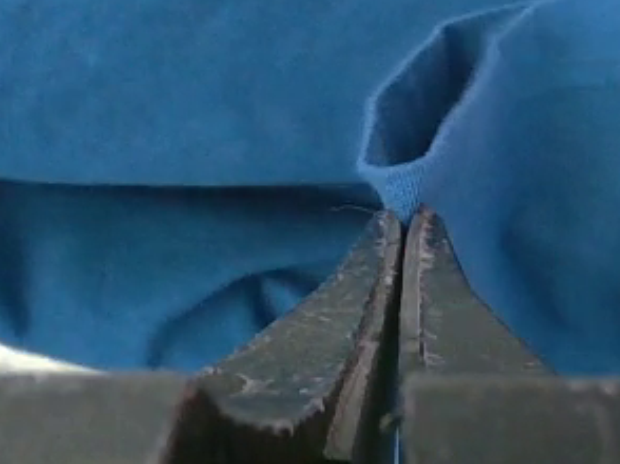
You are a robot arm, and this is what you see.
Input: The spot at (43, 266) vs the spot at (547, 146): is the first one nearer the camera? Return a boolean.
Output: false
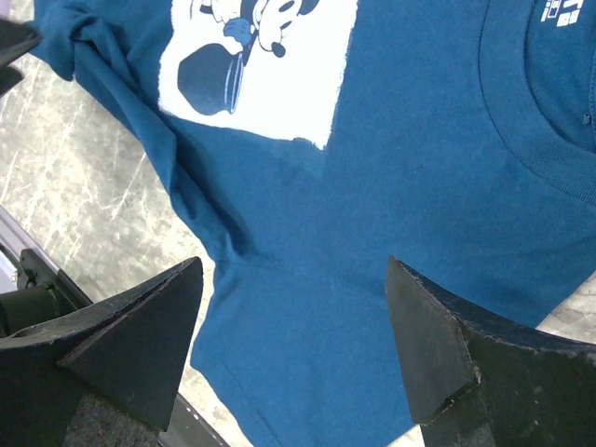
Input: The spot at (520, 98) vs the spot at (114, 157): is the first one nearer the camera? Return a boolean.
Output: true
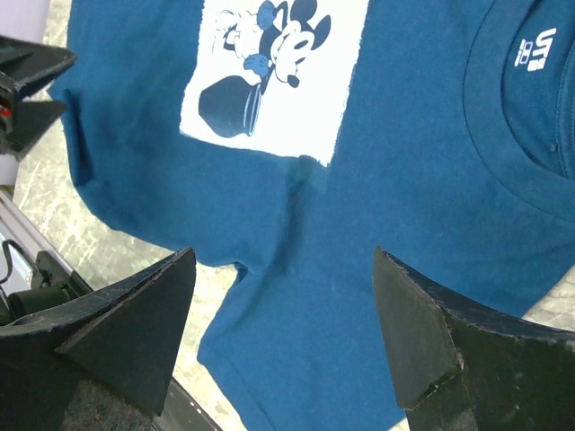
Input: The spot at (106, 66) vs the spot at (202, 90): is the first one nearer the camera? Return a boolean.
Output: false
